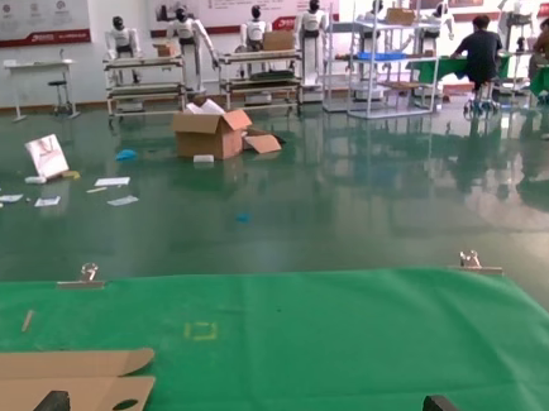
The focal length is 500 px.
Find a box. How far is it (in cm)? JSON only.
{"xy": [201, 134], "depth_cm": 421.1}
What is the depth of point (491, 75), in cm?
585.3
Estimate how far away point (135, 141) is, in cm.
545.0
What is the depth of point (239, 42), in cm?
681.4
